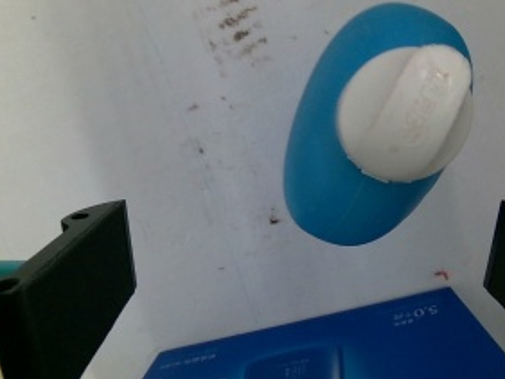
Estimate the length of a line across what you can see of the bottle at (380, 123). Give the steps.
Actual size ≈ 8.0 cm
Edges: (322, 239), (435, 14)
Size in pixels = √((435 - 322)² + (239 - 14)²) = 252 px
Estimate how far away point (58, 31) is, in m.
0.28
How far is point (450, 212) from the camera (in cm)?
29.5
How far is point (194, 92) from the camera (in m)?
0.29
